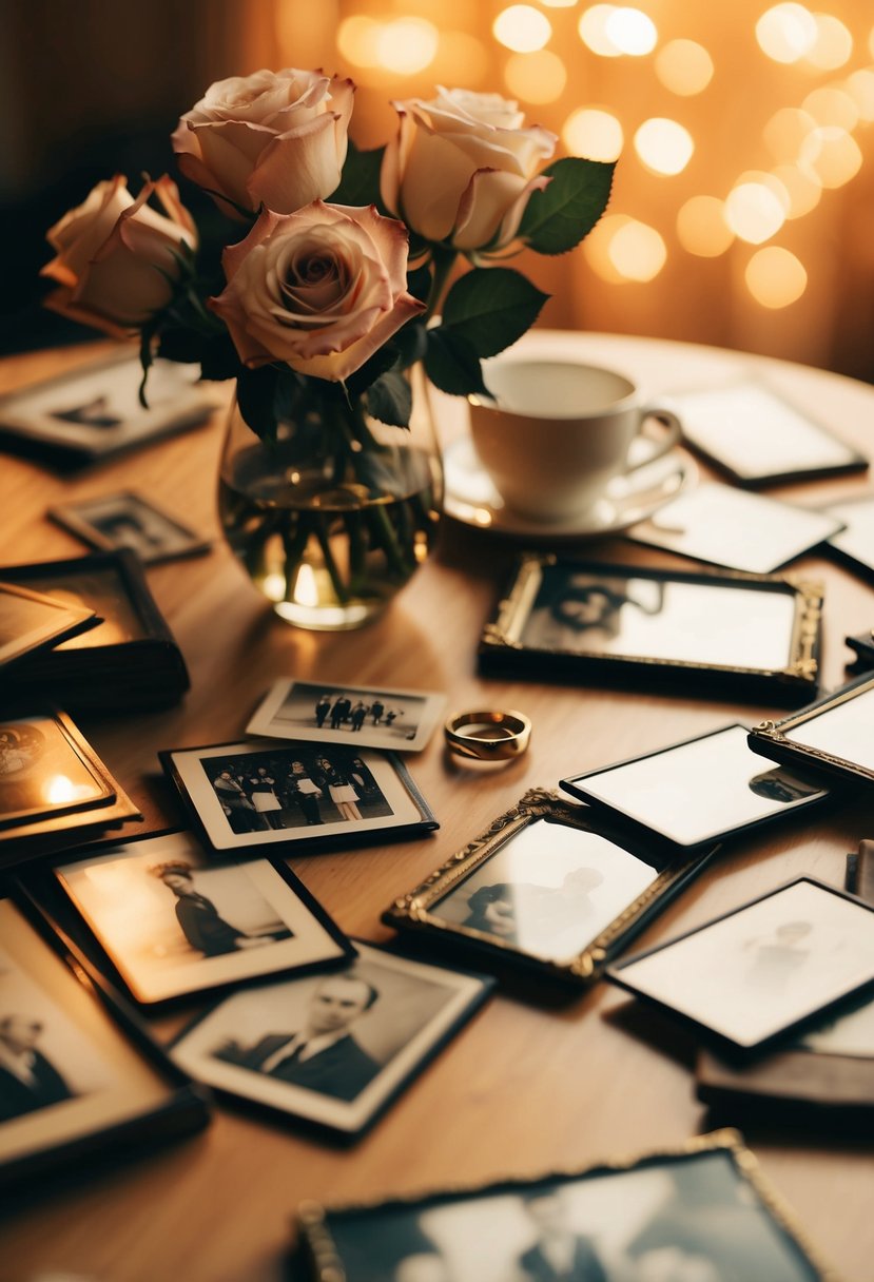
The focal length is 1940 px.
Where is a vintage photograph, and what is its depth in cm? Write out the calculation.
Pixel: (331, 1037)
Edge pixels: (188, 1070), (485, 998)
Size in pixels = √((485 - 188)² + (1070 - 998)²) = 306 px
Physical size ≈ 11.0 cm
Distance from the camera = focal length × physical size / size in pixels = 1940 × 11.0 / 306 = 69.7 cm
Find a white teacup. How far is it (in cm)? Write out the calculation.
Pixel: (560, 432)
Edge pixels: (473, 434), (678, 432)
Size in pixels = √((678 - 473)² + (434 - 432)²) = 205 px
Physical size ≈ 10.5 cm
Distance from the camera = focal length × physical size / size in pixels = 1940 × 10.5 / 205 = 99.4 cm
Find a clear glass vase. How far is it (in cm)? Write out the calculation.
Pixel: (332, 506)
Edge pixels: (268, 599), (422, 373)
Size in pixels = √((422 - 268)² + (599 - 373)²) = 273 px
Physical size ≈ 12.8 cm
Distance from the camera = focal length × physical size / size in pixels = 1940 × 12.8 / 273 = 91.0 cm
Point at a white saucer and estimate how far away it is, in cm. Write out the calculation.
Pixel: (589, 523)
Edge pixels: (444, 498), (695, 482)
Size in pixels = √((695 - 444)² + (498 - 482)²) = 252 px
Physical size ≈ 13.5 cm
Distance from the camera = focal length × physical size / size in pixels = 1940 × 13.5 / 252 = 103.9 cm
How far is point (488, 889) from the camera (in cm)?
75.5
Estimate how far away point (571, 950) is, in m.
0.727
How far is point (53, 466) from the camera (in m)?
1.107
